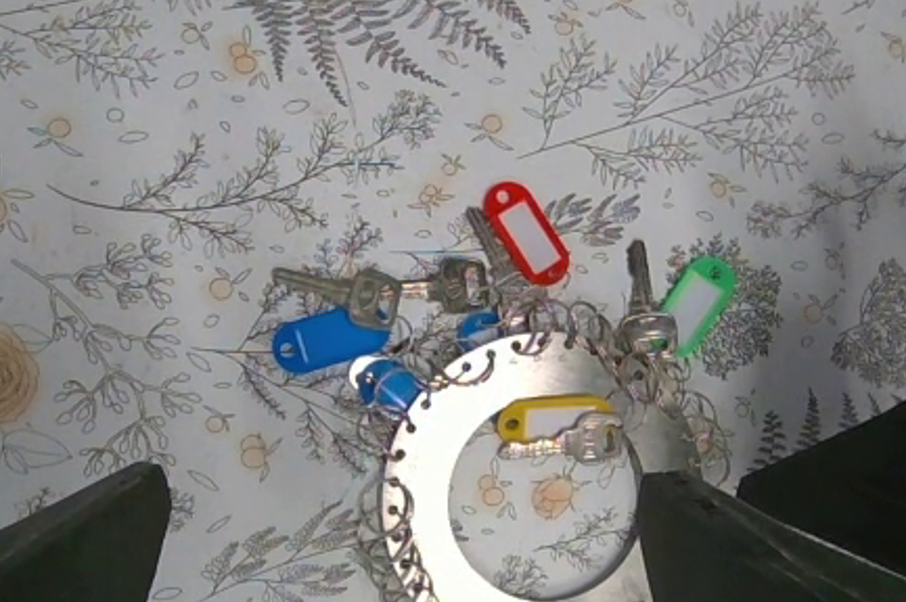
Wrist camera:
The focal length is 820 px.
Input: If the gripper stays where it is, which is closer to its fingertips, the blue-tagged key at (327, 339) or the green tag?
Output: the blue-tagged key
Input: fingertips to the right of the yellow-tagged key at (532, 419)? True or false?
Output: false
Input: With respect to the picture, does the yellow-tagged key at (532, 419) head down or up to reach the green tag?
Output: up
